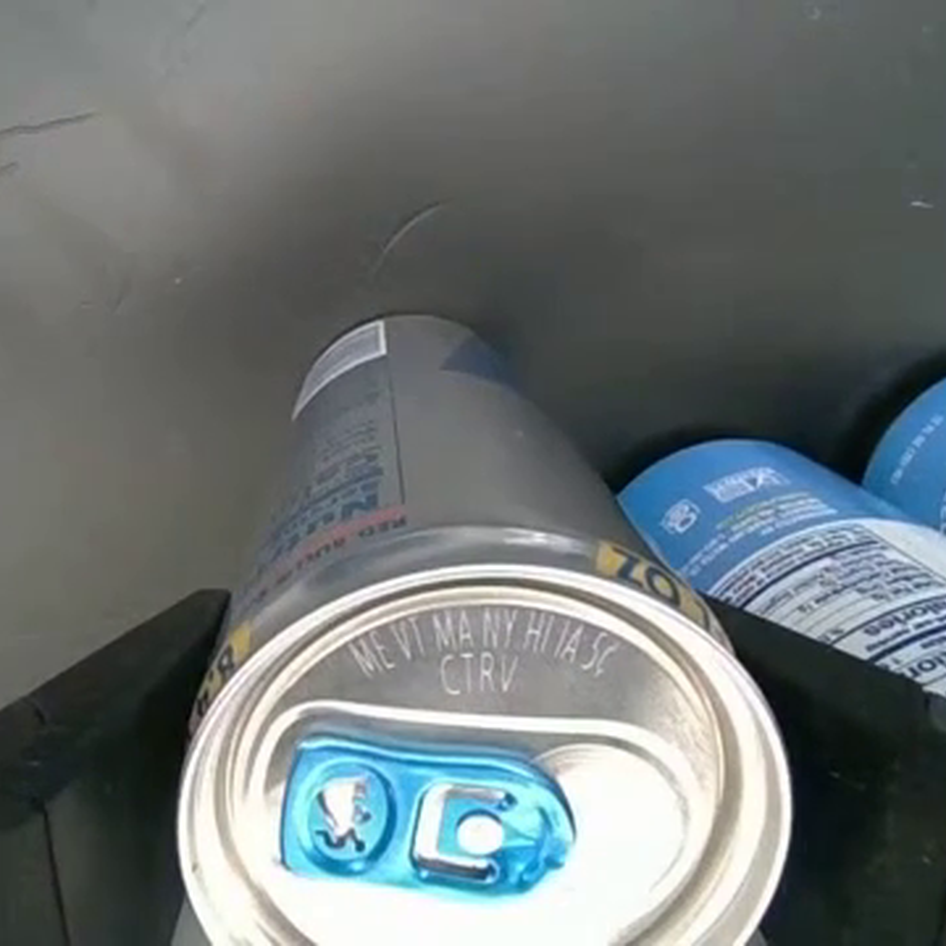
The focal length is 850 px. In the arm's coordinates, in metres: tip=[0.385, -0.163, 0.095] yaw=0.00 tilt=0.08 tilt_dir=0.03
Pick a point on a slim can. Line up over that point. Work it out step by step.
Slim can: pixel (474, 750)
Going straight down, the gripper lands at: (440, 630)
Gap right in the picture ≈ -0.004 m
Gap up in the picture ≈ 0.012 m (as if seen from straight overhead; perspective puts the point's pixel below the landing spot)
Picture right, in the arm's axes = (cos(yaw), sin(yaw)) = (cos(0.00), sin(0.00)) = (1.000, 0.000)
Picture up, in the arm's axes = (-sin(yaw), cos(yaw)) = (0.000, 1.000)
Move = gap right · picture right + gap up · picture up = -0.004 · (1.000, 0.000) + 0.012 · (0.000, 1.000) = (-0.004, 0.012) m
New position = tip + move = (0.385, -0.163) + (-0.004, 0.012) = (0.381, -0.151) m
Length of the move = √((-0.004)² + 0.012²) = 0.013 m
Already lined up (within 0.02 m)? 0.013 < 0.02, so yes
